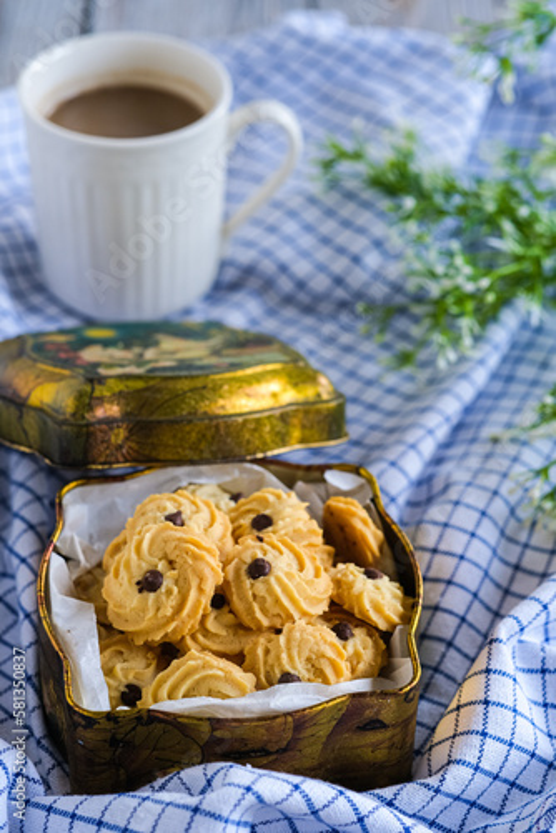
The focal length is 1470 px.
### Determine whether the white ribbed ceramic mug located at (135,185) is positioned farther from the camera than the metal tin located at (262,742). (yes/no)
yes

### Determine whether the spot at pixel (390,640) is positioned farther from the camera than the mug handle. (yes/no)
no

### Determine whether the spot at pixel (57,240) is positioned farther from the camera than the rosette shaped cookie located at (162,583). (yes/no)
yes

